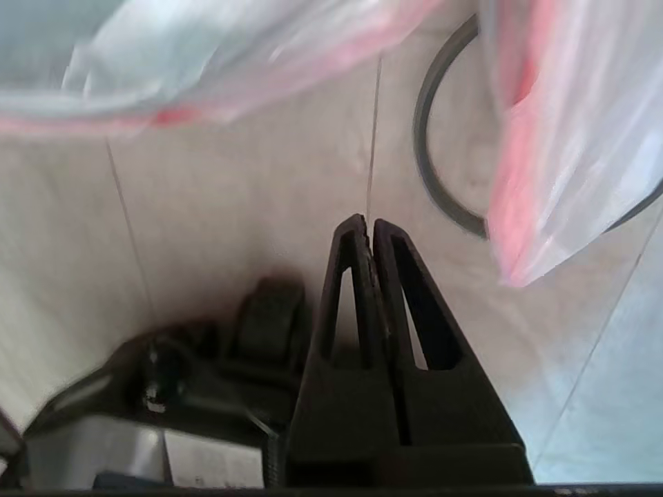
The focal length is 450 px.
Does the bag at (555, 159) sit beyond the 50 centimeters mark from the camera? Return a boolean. False
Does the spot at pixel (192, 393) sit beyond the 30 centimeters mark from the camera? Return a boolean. True
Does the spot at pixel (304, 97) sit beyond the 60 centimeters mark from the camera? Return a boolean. False
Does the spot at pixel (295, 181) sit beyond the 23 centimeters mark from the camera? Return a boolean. True
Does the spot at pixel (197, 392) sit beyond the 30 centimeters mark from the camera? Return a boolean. True
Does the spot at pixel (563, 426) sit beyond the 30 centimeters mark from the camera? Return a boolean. True
